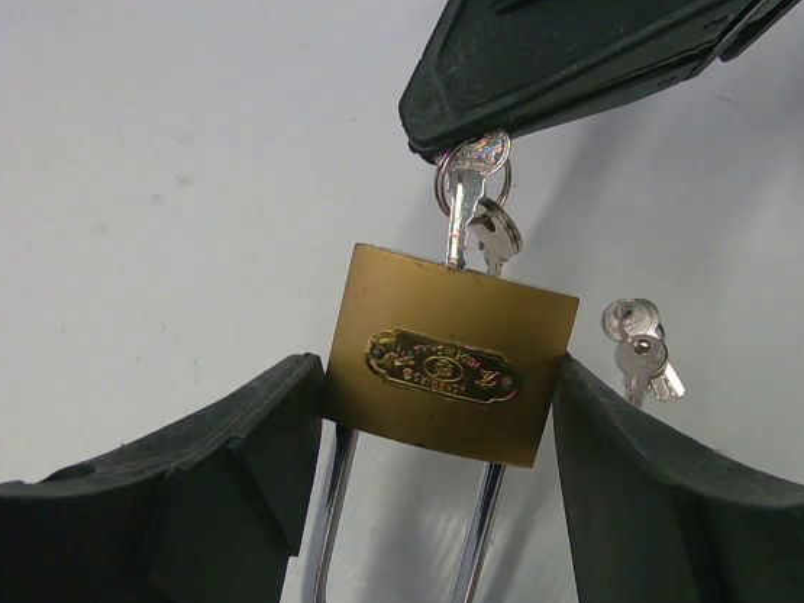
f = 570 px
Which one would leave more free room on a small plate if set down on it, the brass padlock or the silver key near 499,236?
the silver key
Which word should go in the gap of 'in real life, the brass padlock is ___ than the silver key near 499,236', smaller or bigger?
bigger
